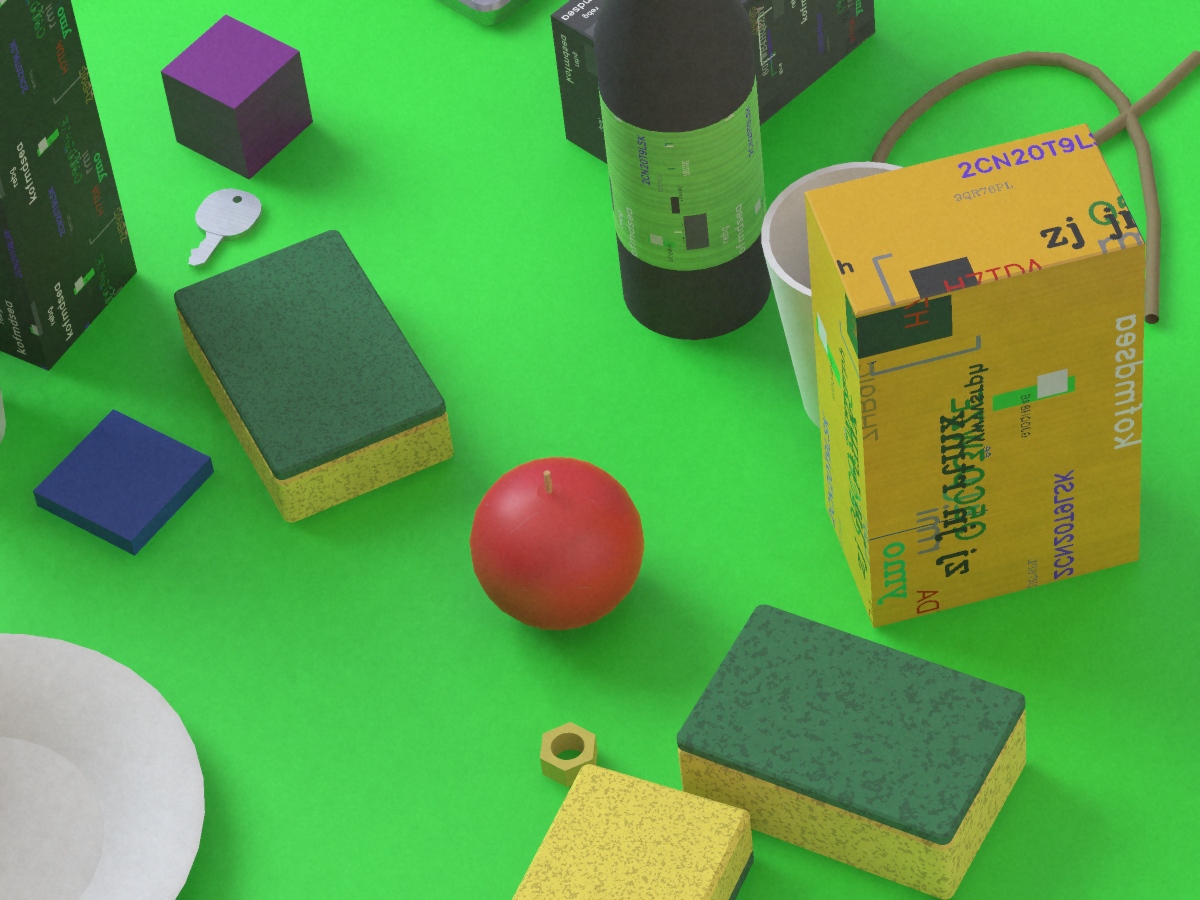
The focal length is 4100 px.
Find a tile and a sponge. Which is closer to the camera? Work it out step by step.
Tile: pixel (123, 482), depth ≈ 159.1 cm
Sponge: pixel (855, 749), depth ≈ 143.7 cm
Compare the depths: 143.7 < 159.1
Answer: sponge
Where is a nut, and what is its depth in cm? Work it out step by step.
Position in the image: (564, 742)
Edges: (554, 780), (580, 727)
Span in pixels = √((580 - 554)² + (780 - 727)²) = 59 px
True span ≈ 2.2 cm
Distance from the camera = focal length · true span / span in pixels = 4100 · 2.2 / 59 = 152.9 cm
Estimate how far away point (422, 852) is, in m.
1.473
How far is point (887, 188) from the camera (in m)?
1.432
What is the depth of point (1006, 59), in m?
1.709
